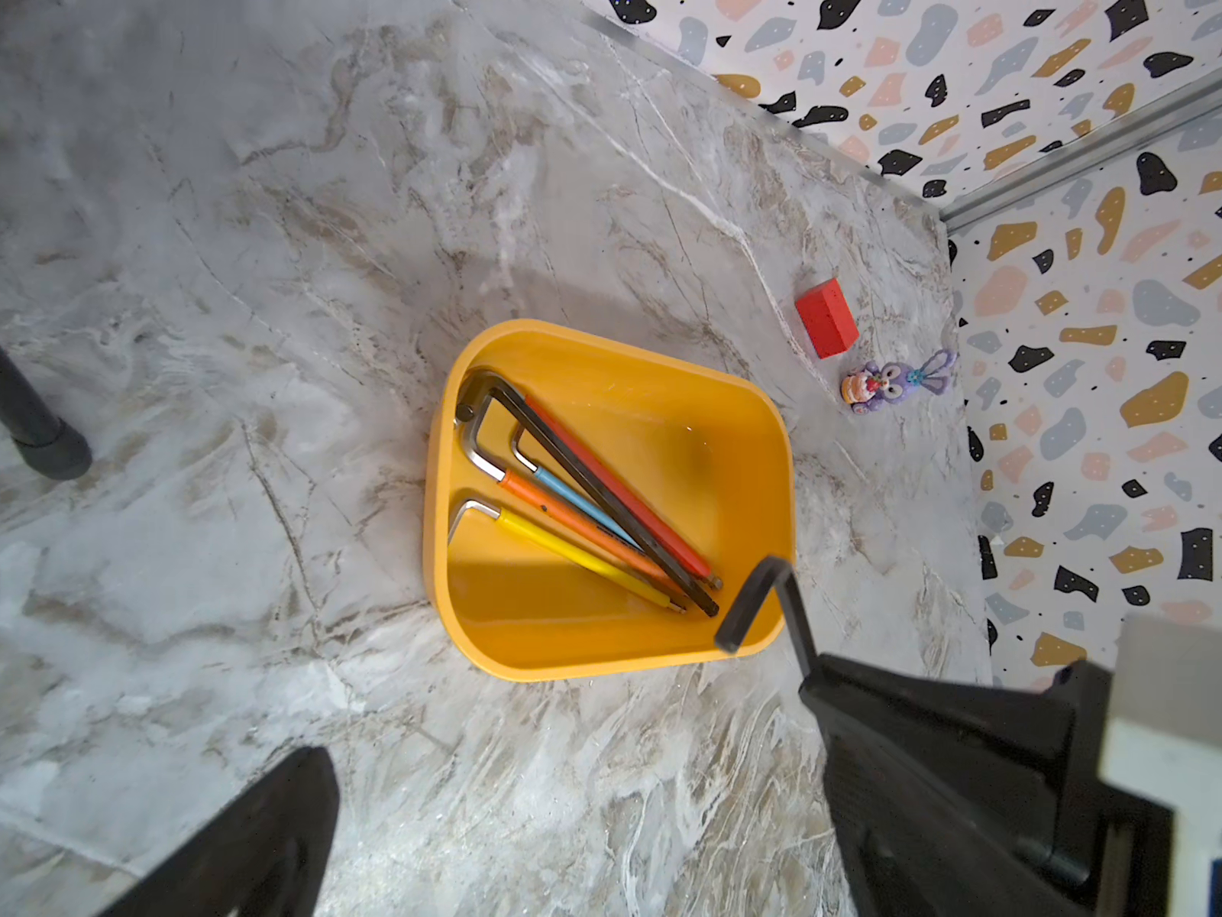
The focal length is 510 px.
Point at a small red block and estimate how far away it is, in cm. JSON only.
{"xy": [827, 316], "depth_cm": 46.1}
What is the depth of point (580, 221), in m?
0.353
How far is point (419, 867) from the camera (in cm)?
26.2
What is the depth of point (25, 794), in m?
0.192
